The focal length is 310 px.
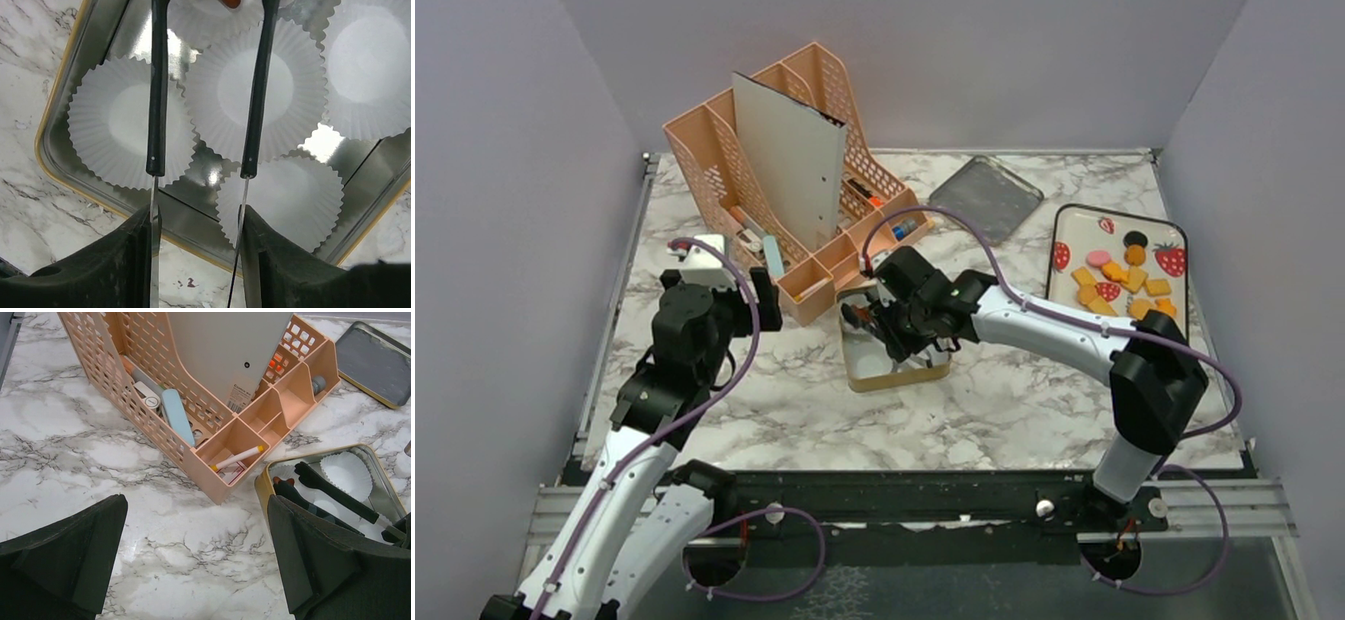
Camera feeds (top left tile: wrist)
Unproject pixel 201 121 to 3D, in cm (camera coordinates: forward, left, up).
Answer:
(18.9, 0.2, 2.0)

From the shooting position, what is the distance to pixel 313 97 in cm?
17.7

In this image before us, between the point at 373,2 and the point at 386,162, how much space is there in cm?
8.9

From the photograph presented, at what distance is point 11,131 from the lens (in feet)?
0.752

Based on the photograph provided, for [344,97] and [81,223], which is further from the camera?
[81,223]

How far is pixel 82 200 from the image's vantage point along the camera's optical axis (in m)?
0.240

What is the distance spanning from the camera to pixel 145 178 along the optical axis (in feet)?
0.664

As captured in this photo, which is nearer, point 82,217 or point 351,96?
point 351,96

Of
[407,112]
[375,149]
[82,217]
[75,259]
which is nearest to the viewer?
[75,259]

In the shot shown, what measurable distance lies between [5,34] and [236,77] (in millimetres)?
154

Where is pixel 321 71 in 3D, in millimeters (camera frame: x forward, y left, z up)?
(167, -62, 44)

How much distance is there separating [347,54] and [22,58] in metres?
0.208

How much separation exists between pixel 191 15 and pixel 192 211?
13.0 centimetres

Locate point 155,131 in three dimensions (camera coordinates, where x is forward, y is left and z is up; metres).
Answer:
(0.118, 0.019, 0.008)

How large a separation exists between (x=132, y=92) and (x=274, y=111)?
3.64 inches

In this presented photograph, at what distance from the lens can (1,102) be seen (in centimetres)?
22.3

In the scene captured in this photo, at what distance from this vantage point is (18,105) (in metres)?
0.223

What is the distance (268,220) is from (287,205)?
0.018 metres

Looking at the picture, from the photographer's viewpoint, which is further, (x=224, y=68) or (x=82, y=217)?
(x=82, y=217)

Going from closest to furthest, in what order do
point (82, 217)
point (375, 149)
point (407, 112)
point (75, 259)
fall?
point (75, 259) < point (407, 112) < point (375, 149) < point (82, 217)

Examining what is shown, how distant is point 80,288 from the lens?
5.7cm

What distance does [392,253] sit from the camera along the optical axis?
230 millimetres

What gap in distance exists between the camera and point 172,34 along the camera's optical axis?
19.2 cm
